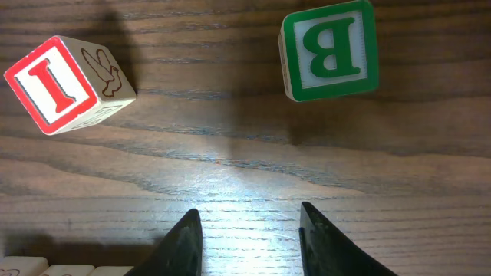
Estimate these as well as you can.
Please report the distance between the fingertips and the red-edged block at <67, 80>. I need it in centimeters. Round it.
9

Should the TCP slide left or right to align with the green-framed block at <327, 35>?
right

Is the green-framed block at <327, 35> still farther away than 3.5 centimetres along the line the tool tip is pointing?
no

